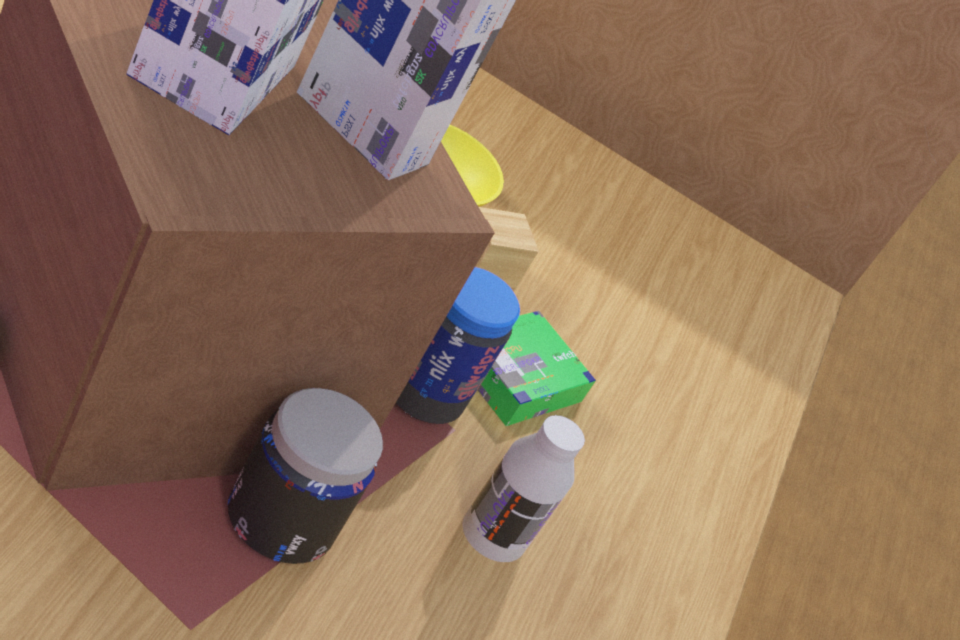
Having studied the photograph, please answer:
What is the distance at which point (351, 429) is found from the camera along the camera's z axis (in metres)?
1.049

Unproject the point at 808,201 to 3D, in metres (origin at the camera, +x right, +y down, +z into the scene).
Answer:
(0.317, -0.114, 1.617)

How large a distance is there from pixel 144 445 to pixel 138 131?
8.20 inches

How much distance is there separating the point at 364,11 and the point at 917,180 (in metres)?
0.751

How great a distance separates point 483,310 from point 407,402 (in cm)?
9.8

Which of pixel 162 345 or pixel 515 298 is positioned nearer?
pixel 162 345

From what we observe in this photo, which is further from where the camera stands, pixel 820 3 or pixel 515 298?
pixel 820 3

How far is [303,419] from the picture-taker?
40.85 inches

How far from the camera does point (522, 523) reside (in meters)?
1.134

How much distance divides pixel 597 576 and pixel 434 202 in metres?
0.324

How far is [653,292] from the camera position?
1.465 meters

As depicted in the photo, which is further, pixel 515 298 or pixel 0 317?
pixel 515 298

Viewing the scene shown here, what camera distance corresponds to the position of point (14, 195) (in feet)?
3.487

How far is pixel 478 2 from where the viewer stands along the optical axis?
0.937 meters

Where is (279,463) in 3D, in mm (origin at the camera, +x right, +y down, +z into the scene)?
(-123, 88, 1028)

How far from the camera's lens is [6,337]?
3.548 ft

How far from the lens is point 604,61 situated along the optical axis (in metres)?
1.615

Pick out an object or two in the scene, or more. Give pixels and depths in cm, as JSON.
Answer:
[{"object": "box", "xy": [534, 373], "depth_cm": 127.6}, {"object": "jar", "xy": [305, 476], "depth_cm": 102.3}]
